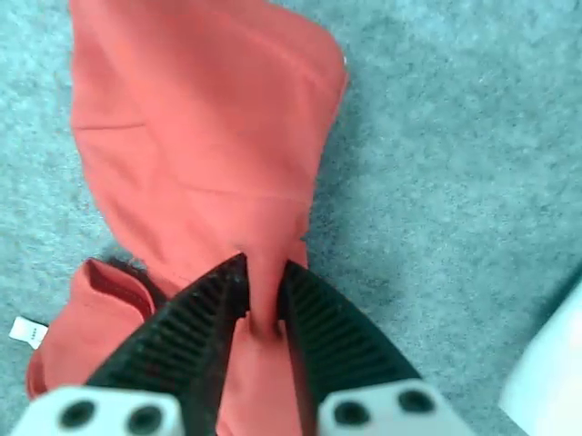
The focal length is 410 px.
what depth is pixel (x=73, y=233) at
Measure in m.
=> 0.183
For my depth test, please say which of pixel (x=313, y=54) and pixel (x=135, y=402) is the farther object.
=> pixel (x=313, y=54)
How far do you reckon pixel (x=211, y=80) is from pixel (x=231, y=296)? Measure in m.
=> 0.066
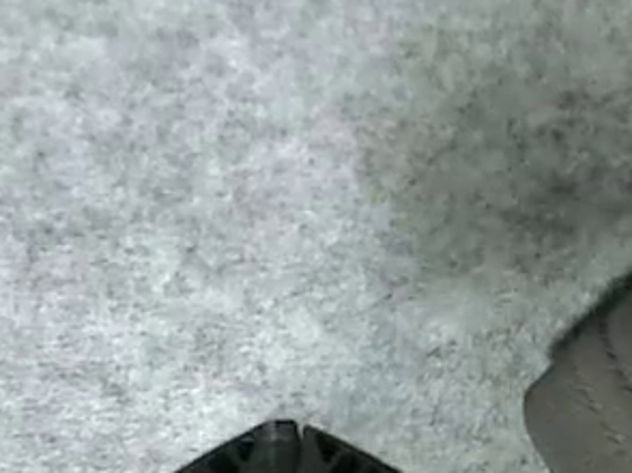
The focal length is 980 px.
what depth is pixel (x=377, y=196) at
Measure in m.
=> 0.141
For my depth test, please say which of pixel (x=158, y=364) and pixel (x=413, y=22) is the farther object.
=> pixel (x=158, y=364)
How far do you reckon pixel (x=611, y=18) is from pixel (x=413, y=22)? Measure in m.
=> 0.026
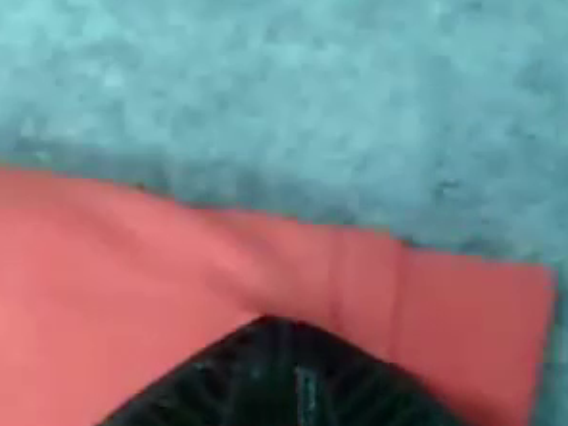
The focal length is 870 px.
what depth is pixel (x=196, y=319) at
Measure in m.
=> 0.117
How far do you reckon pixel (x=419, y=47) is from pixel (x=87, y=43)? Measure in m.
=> 0.041
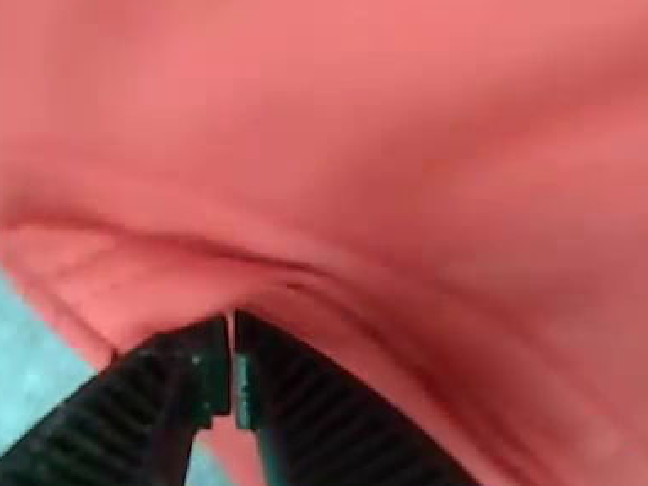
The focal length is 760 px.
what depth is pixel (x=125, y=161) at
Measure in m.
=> 0.121
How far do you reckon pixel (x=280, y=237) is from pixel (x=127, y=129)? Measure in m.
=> 0.031
